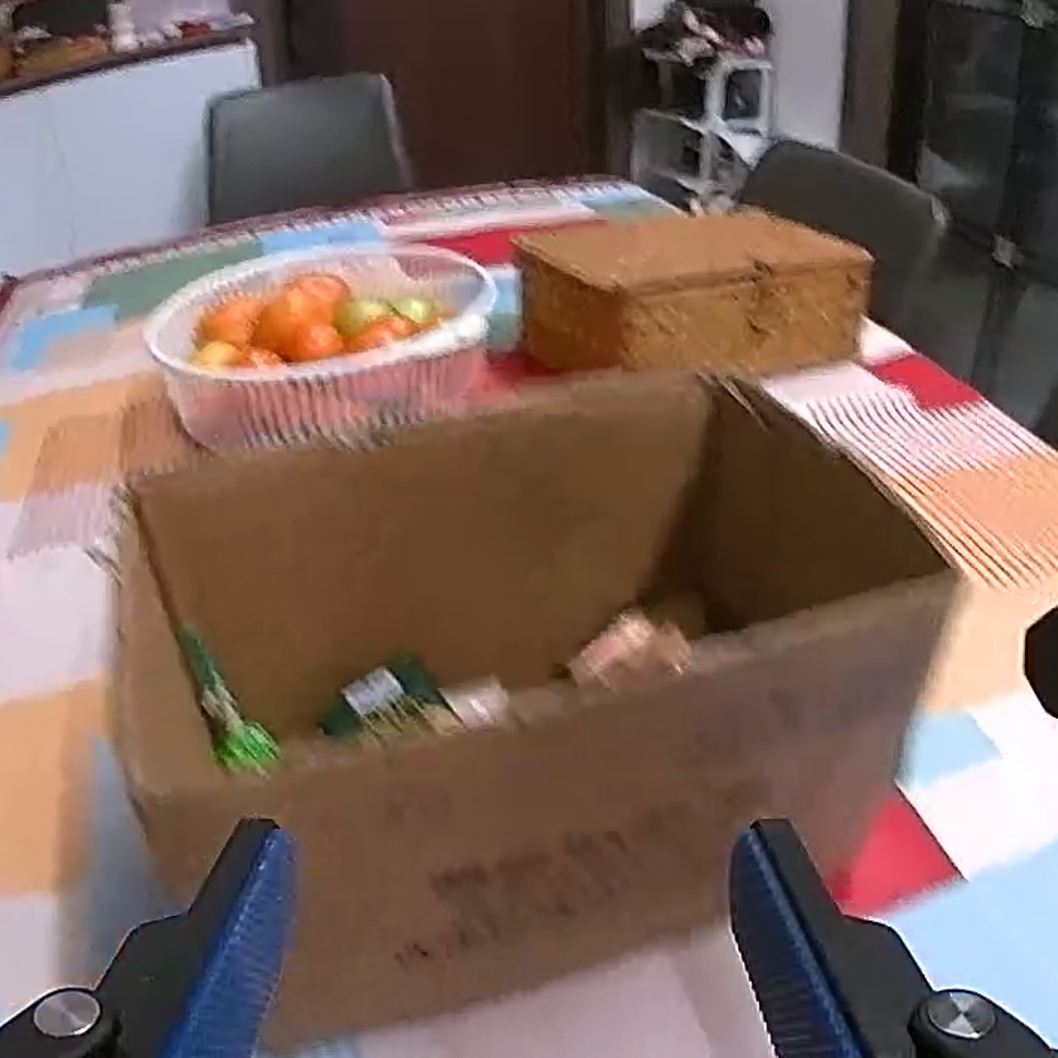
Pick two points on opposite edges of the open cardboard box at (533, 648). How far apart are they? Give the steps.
True size ≈ 19.9 cm
Edge pixels: (475, 410), (609, 959)
Size in the image = √((609 − 475)² + (959 − 410)²) = 565 px
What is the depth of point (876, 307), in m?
0.81
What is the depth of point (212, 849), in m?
0.20
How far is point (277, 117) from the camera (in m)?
1.54
